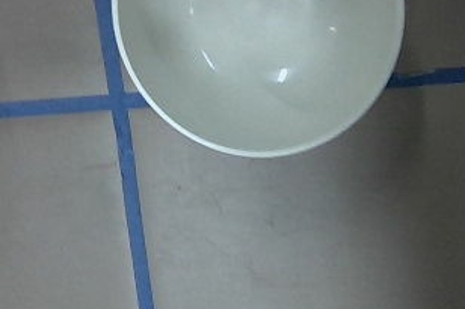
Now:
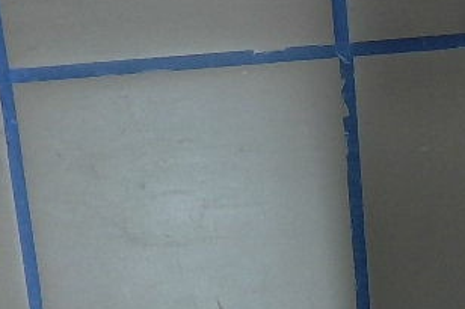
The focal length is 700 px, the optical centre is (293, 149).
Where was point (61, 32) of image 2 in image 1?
[183, 53]
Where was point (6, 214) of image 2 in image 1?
[120, 253]
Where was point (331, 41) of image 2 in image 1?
out of view
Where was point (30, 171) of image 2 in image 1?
[147, 206]
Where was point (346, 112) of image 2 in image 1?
out of view
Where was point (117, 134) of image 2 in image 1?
[243, 166]
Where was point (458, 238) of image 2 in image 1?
out of view
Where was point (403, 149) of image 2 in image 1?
out of view
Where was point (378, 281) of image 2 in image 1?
out of view
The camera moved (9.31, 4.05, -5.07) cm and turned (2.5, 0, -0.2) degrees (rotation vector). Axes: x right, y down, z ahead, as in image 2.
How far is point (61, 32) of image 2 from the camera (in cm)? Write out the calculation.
Match in image 1: (183, 53)
Lens distortion: small
Without the rotation = (183, 53) rotated by (-2.5, 0, 0.2) degrees = (184, 84)
Parallax in x = 184 − 61 = 123 px
Pixels from centre = 184 − 293 = -109 px
Depth = (focal length × move right − pixels from centre × move ahead) / parallax = (700 × 9.31 − (-109) × (-5.07)) / 123 = (6517 − 552.63) / 123 = 5964.37 / 123 = 48.5 cm
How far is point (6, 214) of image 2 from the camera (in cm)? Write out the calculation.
Match in image 1: (120, 253)
Lens distortion: small
Without the rotation = (120, 253) rotated by (-2.5, 0, 0.2) degrees = (118, 284)
Parallax in x = 118 − 6 = 112 px
Pixels from centre = 118 − 293 = -175 px
Depth = (focal length × move right − pixels from centre × move ahead) / parallax = (700 × 9.31 − (-175) × (-5.07)) / 112 = (6517 − 887.25) / 112 = 5629.75 / 112 = 50.3 cm
